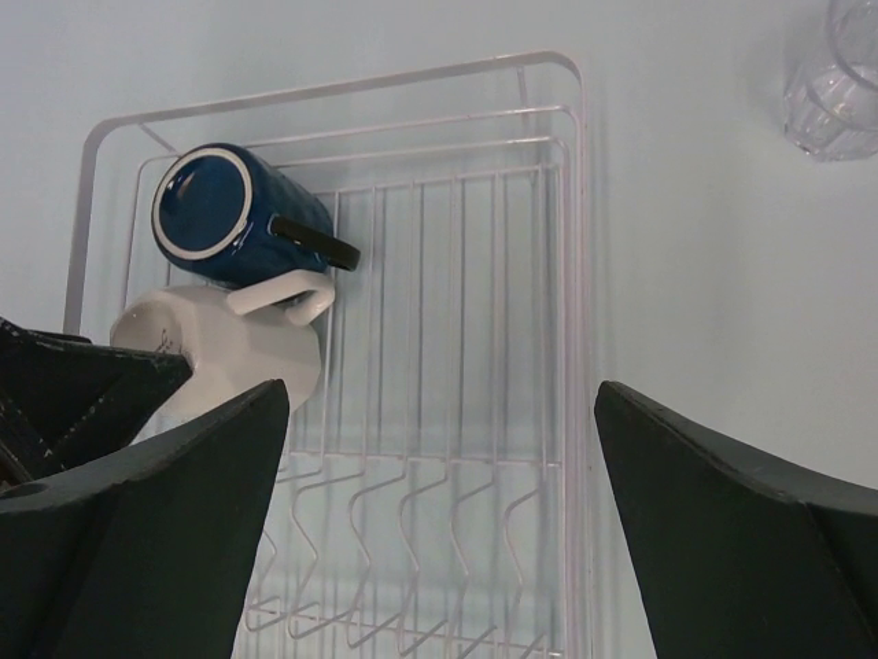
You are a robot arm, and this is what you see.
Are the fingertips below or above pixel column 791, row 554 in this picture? above
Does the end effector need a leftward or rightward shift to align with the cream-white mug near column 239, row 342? left
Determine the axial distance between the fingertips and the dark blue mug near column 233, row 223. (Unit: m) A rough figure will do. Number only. 0.16
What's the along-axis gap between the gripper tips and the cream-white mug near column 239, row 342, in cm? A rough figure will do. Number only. 10
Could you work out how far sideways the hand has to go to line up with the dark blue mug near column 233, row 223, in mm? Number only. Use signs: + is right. -121
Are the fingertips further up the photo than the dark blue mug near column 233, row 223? no
